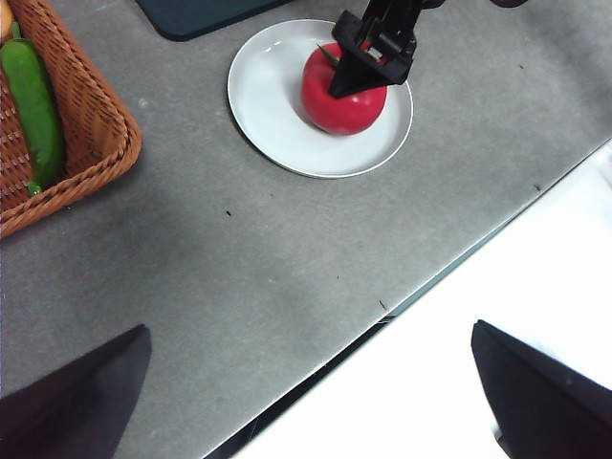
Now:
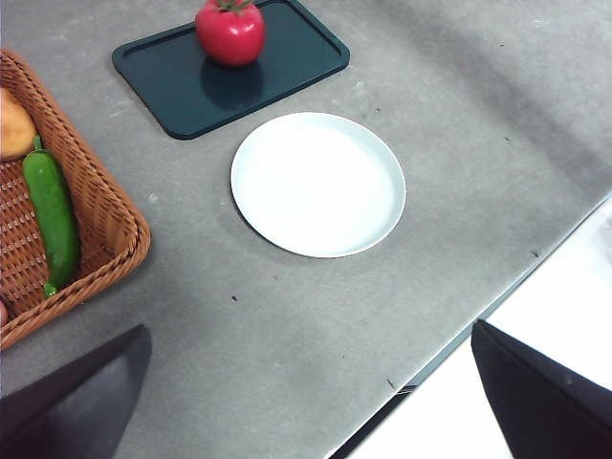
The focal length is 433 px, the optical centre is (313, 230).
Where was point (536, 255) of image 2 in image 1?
[538, 189]
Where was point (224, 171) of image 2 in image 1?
[220, 79]
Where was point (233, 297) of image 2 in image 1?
[227, 212]
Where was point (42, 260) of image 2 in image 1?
[25, 160]
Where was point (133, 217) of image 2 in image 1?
[123, 118]
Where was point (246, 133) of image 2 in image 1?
[245, 38]
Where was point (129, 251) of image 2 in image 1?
[119, 154]
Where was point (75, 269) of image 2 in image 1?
[60, 170]
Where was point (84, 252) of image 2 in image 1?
[70, 155]
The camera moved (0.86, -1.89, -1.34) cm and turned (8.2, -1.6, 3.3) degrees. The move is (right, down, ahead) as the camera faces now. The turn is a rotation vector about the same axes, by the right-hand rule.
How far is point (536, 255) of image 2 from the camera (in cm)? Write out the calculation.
Same point in image 1: (538, 189)
Lens distortion: small
With the camera's turn undone = (538, 189) rotated by (-8.2, 1.6, -3.3) degrees = (551, 238)
Disparity in y = 238 - 255 = -17 px
Pixels from centre = 238 - 230 = 8 px
Depth = (focal length × move down - pixels from centre × move ahead) / disparity = (433 × (-1.89) - 8 × (-1.34)) / (-17) = (-818.37 - (-10.72)) / (-17) = -807.65 / (-17) = 47.5 cm
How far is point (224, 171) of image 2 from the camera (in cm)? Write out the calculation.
Same point in image 1: (220, 79)
Lens distortion: small
With the camera's turn undone = (220, 79) rotated by (-8.2, 1.6, -3.3) degrees = (229, 151)
Disparity in y = 151 - 171 = -20 px
Pixels from centre = 151 - 230 = -79 px
Depth = (focal length × move down - pixels from centre × move ahead) / disparity = (433 × (-1.89) - (-79) × (-1.34)) / (-20) = (-818.37 - 105.86) / (-20) = -924.23 / (-20) = 46.2 cm
